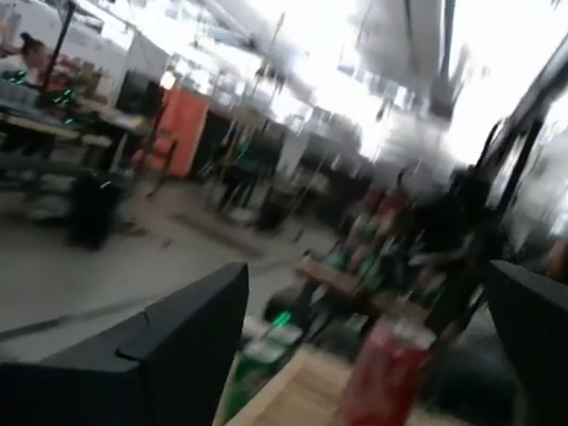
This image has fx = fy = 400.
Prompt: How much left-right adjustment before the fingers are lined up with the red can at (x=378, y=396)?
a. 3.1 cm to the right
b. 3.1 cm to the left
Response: a. 3.1 cm to the right

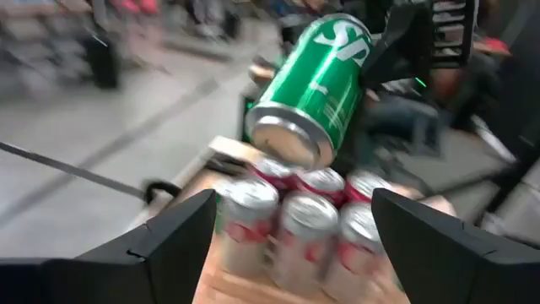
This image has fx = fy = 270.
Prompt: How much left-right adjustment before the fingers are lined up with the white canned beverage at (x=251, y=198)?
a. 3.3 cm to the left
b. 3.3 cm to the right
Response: a. 3.3 cm to the left

